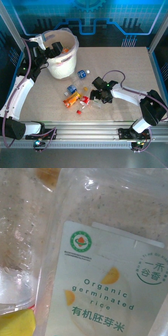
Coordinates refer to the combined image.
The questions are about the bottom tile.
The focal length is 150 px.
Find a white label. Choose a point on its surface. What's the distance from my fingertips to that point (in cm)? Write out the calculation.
Where the fingertips would meet: at (108, 316), depth ≈ 9.3 cm
White label: at (113, 282), depth ≈ 8.1 cm
Ahead = object depth - fingertip depth = 8.1 - 9.3 = -1.2 cm
Right of the fingertips ≈ 0.3 cm
Down from the fingertips ≈ -2.3 cm
Straight-line distance = √(ahead² + right² + down²) = √((-1.2)² + 0.3² + (-2.3)²) = 2.6 cm
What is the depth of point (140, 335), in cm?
9.0
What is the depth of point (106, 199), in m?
0.119
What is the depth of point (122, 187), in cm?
11.4
